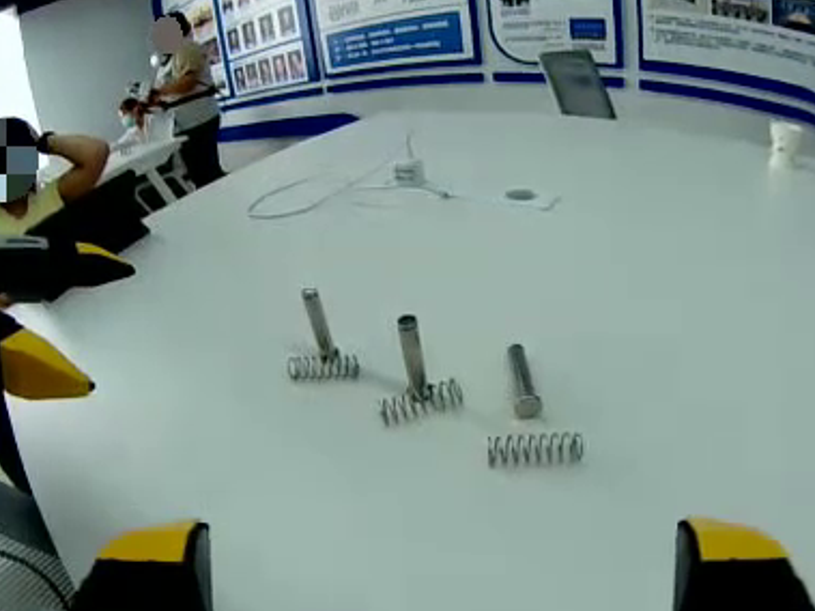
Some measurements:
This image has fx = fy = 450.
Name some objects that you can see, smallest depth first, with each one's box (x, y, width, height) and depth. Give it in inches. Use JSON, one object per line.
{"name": "metal spring", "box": [488, 432, 97, 35], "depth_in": 9.2}
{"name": "metal pin", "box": [507, 344, 35, 76], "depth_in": 10.1}
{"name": "metal pin", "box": [398, 314, 30, 82], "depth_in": 10.3}
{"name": "metal spring", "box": [378, 379, 84, 47], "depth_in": 11.2}
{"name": "metal pin", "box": [301, 288, 37, 69], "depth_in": 11.7}
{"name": "metal spring", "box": [286, 353, 73, 28], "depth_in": 12.4}
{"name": "white power adapter", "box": [394, 159, 32, 28], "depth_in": 23.9}
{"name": "white cable", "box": [247, 129, 312, 90], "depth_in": 23.9}
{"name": "white paper cup", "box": [770, 120, 34, 48], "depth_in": 24.3}
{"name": "gray mesh chair", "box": [540, 49, 75, 69], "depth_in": 50.3}

